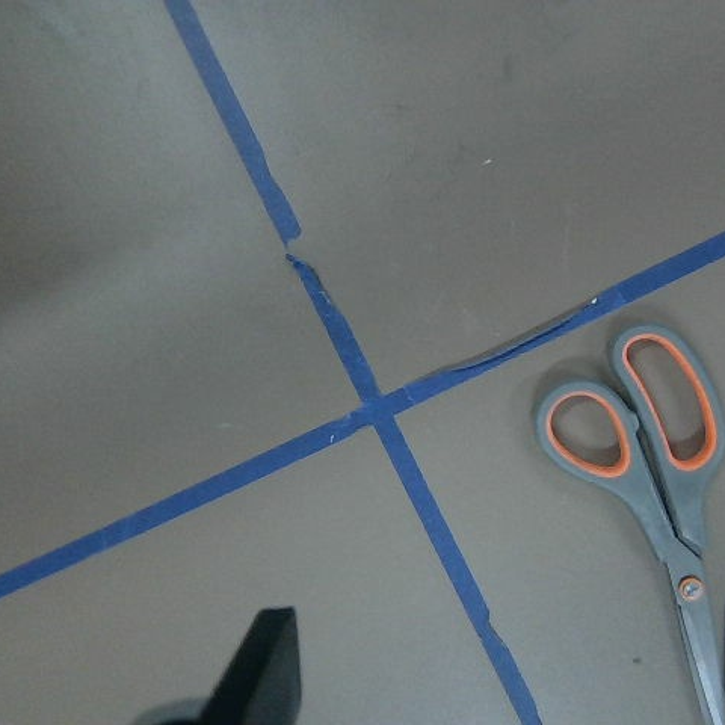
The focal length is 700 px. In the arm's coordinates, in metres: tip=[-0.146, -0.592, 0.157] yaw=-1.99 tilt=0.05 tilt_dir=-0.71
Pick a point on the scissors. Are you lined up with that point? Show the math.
Scissors: at (660, 484)
Where the gripper would land: (479, 473)
Gap right in the picture ≈ 0.080 m
Gap up in the picture ≈ -0.005 m
Picture right, in the arm's axes = (cos(yaw), sin(yaw)) = (cos(-1.99), sin(-1.99)) = (-0.407, -0.913)
Picture up, in the arm's axes = (-sin(yaw), cos(yaw)) = (0.913, -0.407)
Move = gap right × picture right + gap up × picture up = 0.080 × (-0.407, -0.913) + (-0.005) × (0.913, -0.407) = (-0.037, -0.071) m
Goal = tip + move = (-0.146, -0.592) + (-0.037, -0.071) = (-0.183, -0.663) m
Length of the move = √((-0.037)² + (-0.071)²) = 0.080 m
Lined up (within 0.02 m)? 0.080 ≥ 0.02, so no
